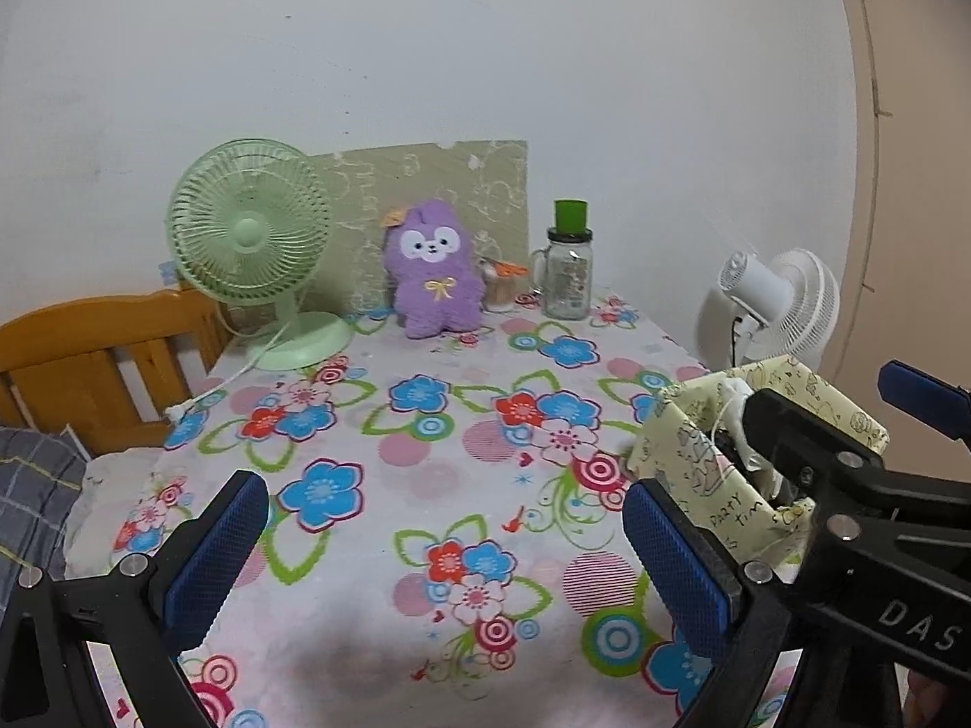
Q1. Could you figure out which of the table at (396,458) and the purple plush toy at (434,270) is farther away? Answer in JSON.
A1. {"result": "purple plush toy"}

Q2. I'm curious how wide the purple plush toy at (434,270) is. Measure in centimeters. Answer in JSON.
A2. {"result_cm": 13.1}

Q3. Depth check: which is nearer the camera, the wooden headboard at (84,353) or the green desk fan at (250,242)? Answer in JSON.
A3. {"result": "green desk fan"}

